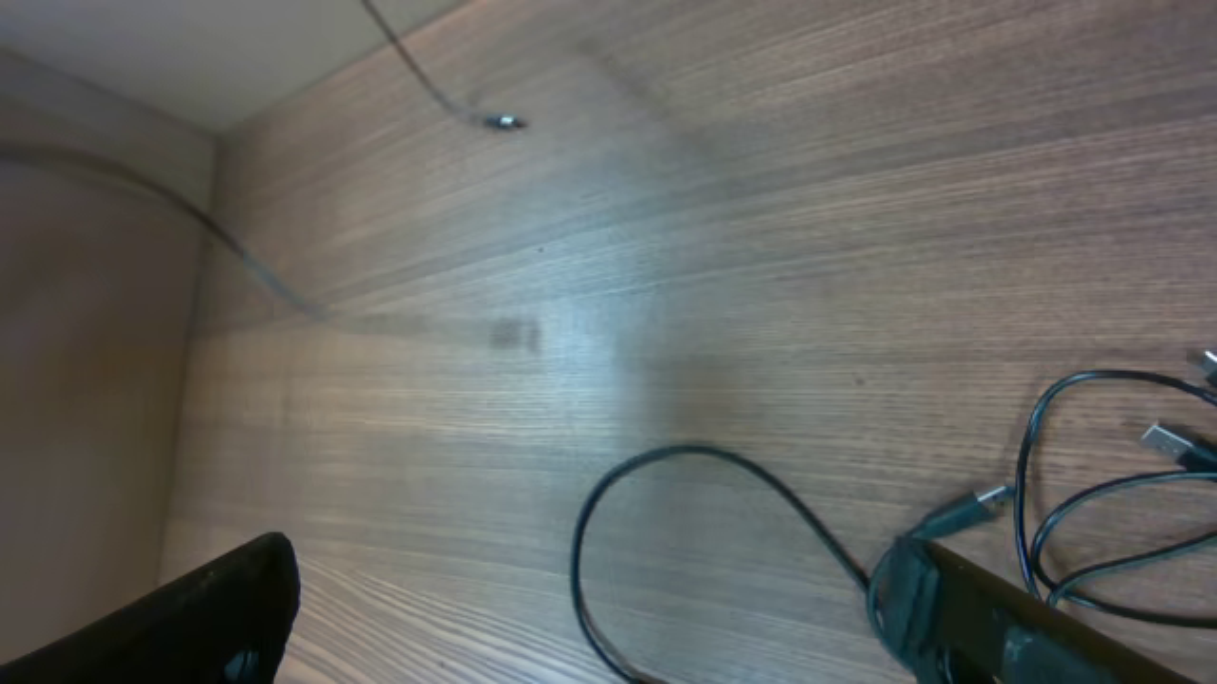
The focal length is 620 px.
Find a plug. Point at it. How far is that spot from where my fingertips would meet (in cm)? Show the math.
Where the fingertips would meet: at (600, 567), depth ≈ 9.5 cm
Plug: at (974, 510), depth ≈ 27.1 cm
Ahead = object depth - fingertip depth = 27.1 - 9.5 = 17.6 cm
Right of the fingertips ≈ 16.5 cm
Down from the fingertips ≈ 4.0 cm
Straight-line distance = √(ahead² + right² + down²) = √(17.6² + 16.5² + 4.0²) = 24.5 cm
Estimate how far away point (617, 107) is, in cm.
42.9
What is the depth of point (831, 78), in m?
0.342
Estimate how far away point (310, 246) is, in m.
0.640
